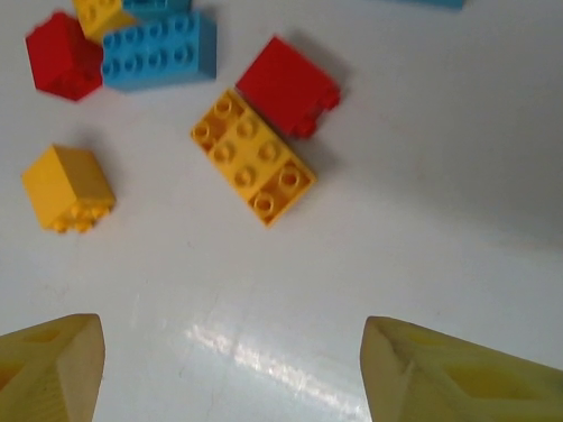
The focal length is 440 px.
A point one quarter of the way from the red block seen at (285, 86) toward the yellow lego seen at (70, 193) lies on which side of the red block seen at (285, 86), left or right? left
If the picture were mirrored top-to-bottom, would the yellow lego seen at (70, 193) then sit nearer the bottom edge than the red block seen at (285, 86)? no
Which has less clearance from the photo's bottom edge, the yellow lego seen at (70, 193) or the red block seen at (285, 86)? the yellow lego
